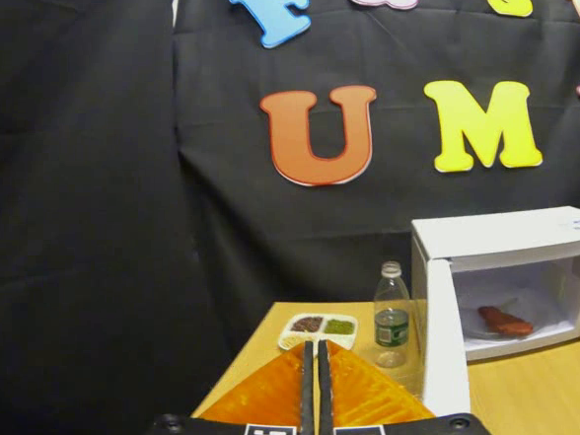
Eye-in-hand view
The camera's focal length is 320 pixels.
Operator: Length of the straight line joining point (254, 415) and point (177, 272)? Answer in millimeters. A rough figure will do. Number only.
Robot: 752
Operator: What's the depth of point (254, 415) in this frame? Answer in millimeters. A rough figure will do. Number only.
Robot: 83
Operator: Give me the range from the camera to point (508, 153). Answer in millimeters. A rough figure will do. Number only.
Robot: 696
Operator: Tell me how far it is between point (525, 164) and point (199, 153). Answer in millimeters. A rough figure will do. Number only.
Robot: 903
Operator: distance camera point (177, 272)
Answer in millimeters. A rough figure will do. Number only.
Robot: 774
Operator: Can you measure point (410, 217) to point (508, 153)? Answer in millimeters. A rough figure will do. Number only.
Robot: 355
